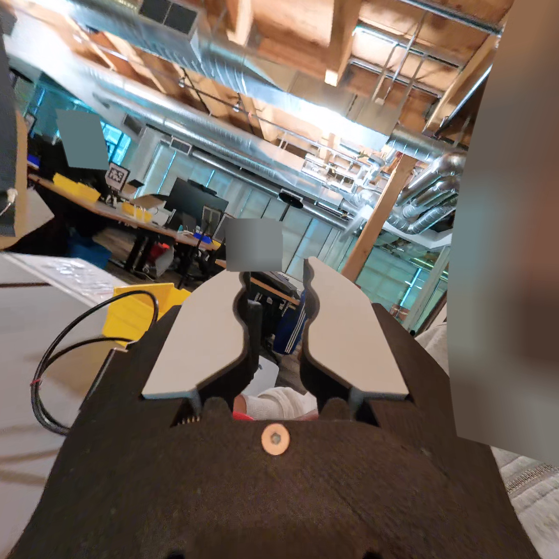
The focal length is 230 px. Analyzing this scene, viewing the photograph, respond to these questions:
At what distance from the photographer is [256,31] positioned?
2.924m

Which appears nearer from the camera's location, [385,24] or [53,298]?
[53,298]

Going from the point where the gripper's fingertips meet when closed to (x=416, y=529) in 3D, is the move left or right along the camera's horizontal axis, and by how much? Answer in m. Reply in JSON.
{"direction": "right", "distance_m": 0.024}

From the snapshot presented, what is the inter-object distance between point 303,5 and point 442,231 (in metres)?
3.612

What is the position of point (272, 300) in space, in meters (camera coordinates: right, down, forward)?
(-0.066, 0.183, 2.095)

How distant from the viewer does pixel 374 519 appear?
4.0 centimetres

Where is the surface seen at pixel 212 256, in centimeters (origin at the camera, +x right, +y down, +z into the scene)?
(-105.2, -36.1, 370.8)

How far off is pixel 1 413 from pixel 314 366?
0.395 m

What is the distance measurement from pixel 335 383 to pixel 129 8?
13.602 ft

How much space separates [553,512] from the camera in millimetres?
161

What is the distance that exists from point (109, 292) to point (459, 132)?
367.6 cm

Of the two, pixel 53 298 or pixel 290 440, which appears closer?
pixel 290 440

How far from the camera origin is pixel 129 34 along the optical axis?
275.1cm

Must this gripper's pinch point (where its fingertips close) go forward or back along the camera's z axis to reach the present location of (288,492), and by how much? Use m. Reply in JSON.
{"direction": "back", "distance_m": 0.102}

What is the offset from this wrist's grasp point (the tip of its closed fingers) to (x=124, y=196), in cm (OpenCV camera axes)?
(-198.6, -105.1, 285.7)

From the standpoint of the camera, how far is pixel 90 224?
2456 millimetres

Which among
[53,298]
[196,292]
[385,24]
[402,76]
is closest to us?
[196,292]

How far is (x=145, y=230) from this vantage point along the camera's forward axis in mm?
2700

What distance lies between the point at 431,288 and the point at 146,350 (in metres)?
4.383

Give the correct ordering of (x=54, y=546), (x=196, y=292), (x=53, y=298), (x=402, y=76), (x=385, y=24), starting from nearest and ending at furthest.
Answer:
(x=54, y=546) < (x=196, y=292) < (x=53, y=298) < (x=385, y=24) < (x=402, y=76)

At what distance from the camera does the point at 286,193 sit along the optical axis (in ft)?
11.080

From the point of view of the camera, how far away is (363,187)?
4029 millimetres

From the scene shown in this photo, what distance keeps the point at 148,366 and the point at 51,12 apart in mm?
7821

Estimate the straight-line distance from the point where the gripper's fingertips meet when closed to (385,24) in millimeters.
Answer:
3337

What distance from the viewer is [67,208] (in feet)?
6.927

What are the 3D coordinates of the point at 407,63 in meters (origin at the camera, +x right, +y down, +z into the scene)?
(1.337, -2.261, 2.450)

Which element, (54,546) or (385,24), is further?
(385,24)
